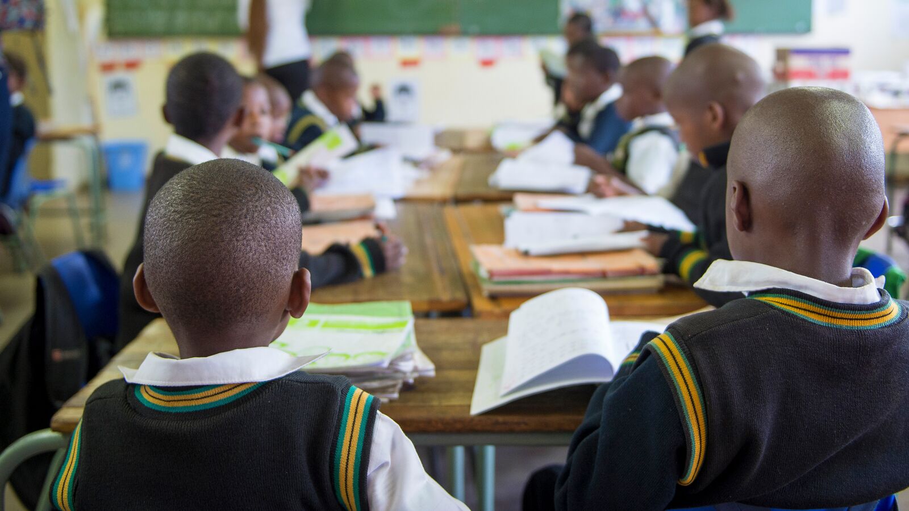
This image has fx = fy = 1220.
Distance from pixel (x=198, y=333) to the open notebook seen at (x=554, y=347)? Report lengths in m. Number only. 0.412
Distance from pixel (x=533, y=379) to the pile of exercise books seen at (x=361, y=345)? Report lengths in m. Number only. 0.197
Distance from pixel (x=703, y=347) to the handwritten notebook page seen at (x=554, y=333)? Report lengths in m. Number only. 0.304
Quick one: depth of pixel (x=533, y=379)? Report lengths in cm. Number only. 128.7
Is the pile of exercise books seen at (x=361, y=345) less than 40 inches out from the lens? No
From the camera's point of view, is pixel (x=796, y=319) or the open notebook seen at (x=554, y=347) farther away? open notebook seen at (x=554, y=347)
